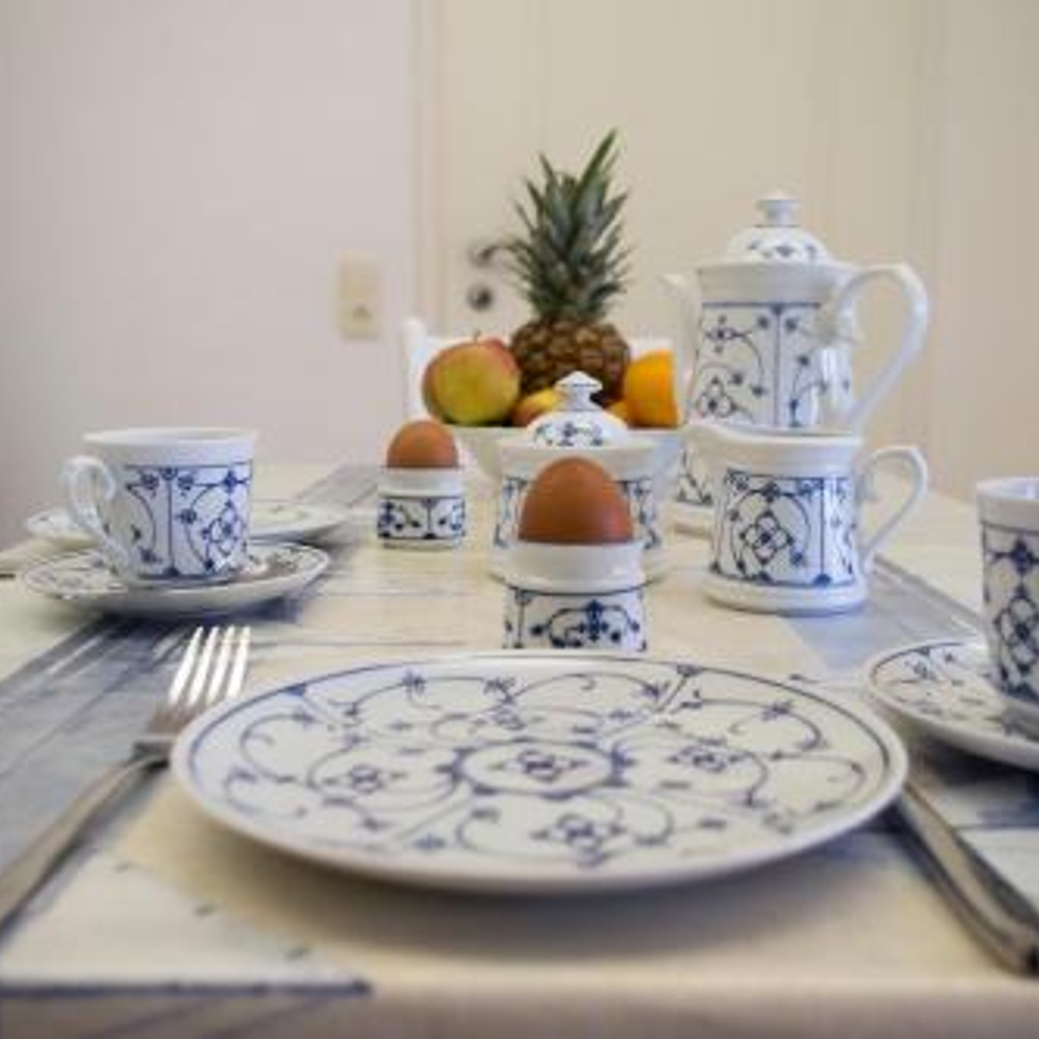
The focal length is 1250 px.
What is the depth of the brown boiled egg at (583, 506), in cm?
59.8
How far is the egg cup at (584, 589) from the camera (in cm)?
60.4
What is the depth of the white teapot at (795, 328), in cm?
96.1
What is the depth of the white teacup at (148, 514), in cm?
70.4
